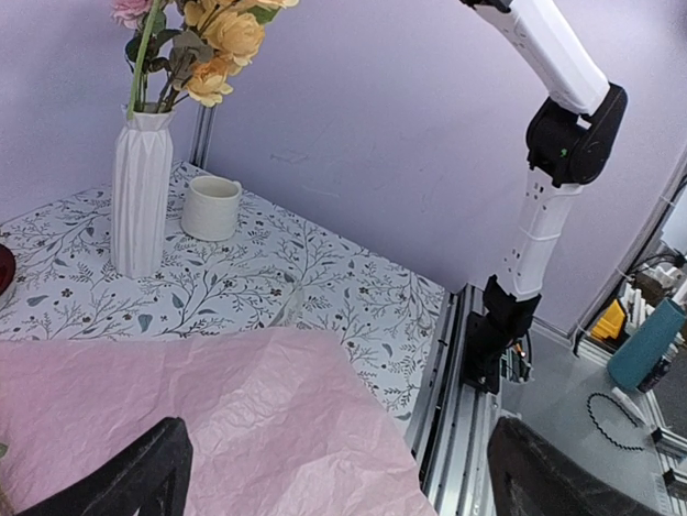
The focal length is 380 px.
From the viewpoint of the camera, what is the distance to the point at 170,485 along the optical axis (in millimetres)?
80

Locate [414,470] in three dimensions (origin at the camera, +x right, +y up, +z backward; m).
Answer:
(0.079, -0.233, -0.363)

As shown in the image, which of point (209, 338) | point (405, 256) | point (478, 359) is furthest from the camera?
point (405, 256)

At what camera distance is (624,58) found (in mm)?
496

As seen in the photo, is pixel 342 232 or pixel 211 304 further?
pixel 342 232

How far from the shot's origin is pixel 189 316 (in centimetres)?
46.9

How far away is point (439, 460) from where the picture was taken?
0.402 metres

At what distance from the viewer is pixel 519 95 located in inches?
24.05

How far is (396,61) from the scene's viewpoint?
66.6cm

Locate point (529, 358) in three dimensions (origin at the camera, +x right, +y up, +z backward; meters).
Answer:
(0.344, -0.186, -0.621)

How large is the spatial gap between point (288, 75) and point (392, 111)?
0.248m

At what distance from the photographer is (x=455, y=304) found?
0.722 meters

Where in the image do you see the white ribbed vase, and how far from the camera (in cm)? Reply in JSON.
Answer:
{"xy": [142, 191], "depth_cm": 41.4}

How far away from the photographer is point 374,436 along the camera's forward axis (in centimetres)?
38.8

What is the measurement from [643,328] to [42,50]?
1.224 meters

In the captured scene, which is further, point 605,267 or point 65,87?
point 605,267

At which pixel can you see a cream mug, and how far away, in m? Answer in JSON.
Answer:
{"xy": [210, 206], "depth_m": 0.582}

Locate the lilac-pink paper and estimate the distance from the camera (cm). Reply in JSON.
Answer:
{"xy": [210, 412], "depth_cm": 35.7}

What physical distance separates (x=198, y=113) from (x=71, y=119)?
36.8cm

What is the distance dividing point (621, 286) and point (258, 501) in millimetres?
772
